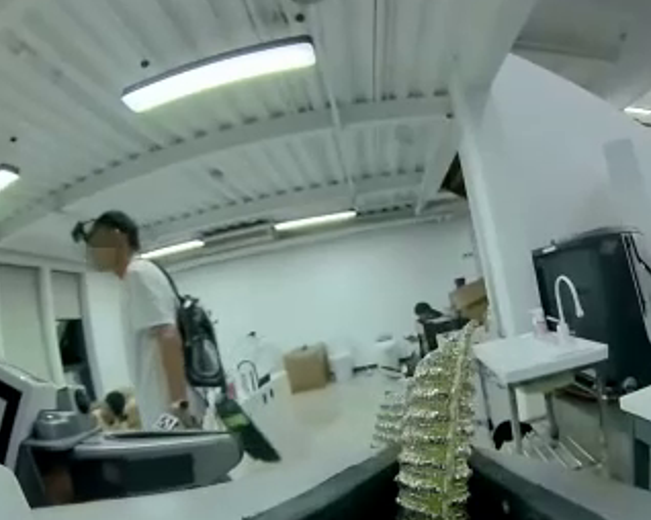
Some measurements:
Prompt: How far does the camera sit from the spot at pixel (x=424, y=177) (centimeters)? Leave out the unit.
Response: 381.9

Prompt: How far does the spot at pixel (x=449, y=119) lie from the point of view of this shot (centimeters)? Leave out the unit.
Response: 248.7

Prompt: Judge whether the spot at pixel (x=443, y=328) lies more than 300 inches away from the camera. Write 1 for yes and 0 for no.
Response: 0

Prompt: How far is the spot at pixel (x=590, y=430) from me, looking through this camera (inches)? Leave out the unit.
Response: 42.2

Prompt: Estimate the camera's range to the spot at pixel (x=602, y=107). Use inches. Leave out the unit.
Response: 100.3

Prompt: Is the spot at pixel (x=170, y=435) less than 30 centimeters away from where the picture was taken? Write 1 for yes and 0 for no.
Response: 1

